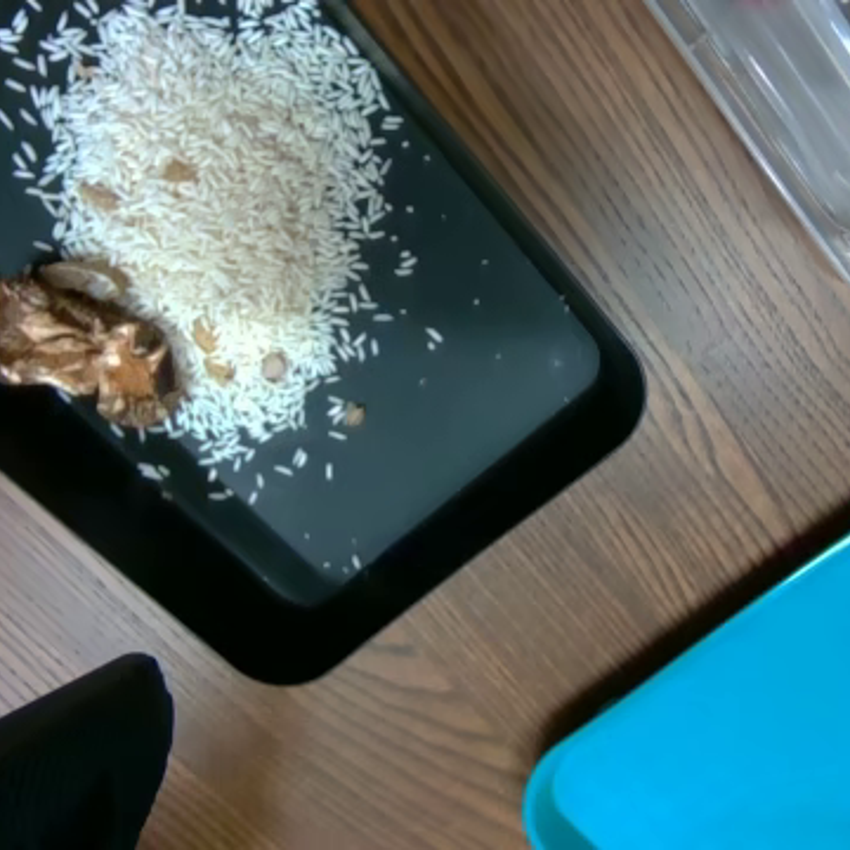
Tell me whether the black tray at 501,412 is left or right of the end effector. Easy: left.
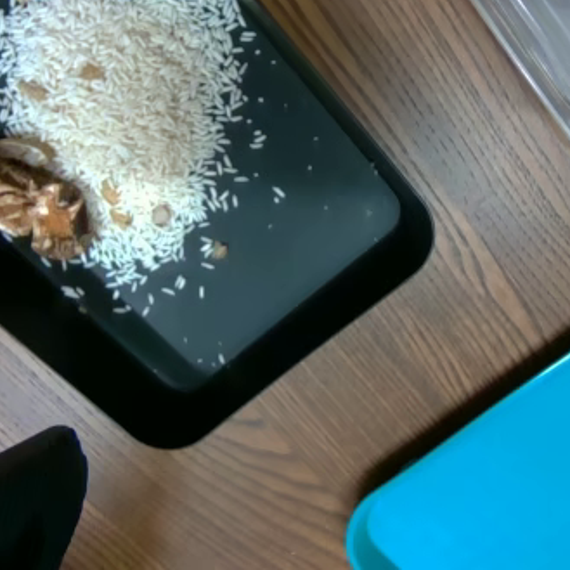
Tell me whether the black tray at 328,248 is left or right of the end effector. Easy: left.
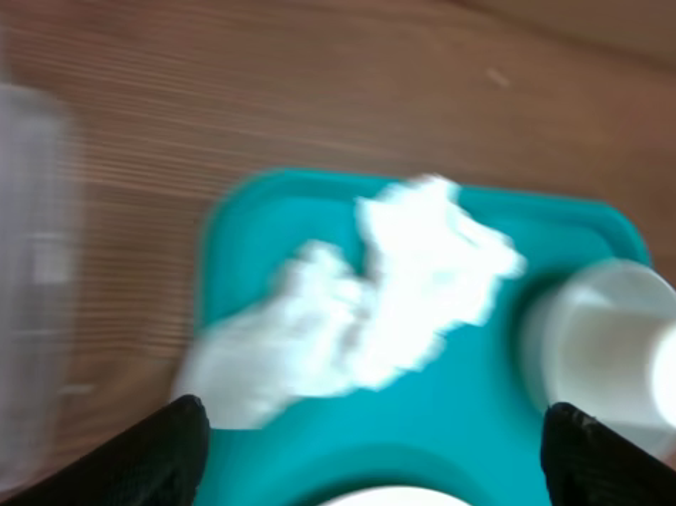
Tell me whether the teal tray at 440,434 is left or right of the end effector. Easy: right.
